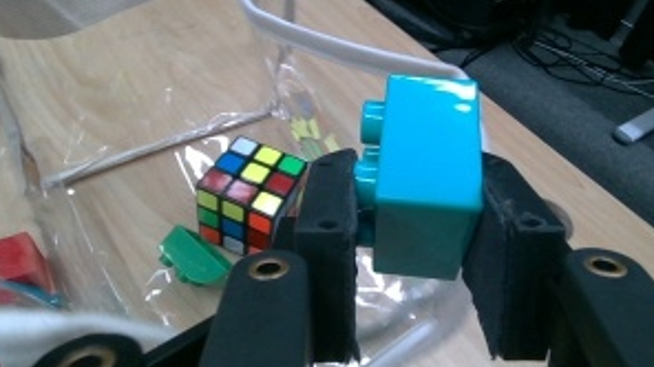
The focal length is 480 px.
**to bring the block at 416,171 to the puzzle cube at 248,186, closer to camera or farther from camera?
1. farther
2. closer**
1. farther

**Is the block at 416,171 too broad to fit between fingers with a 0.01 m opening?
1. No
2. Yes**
2. Yes

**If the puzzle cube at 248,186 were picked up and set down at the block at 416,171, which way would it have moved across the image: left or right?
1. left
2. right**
2. right

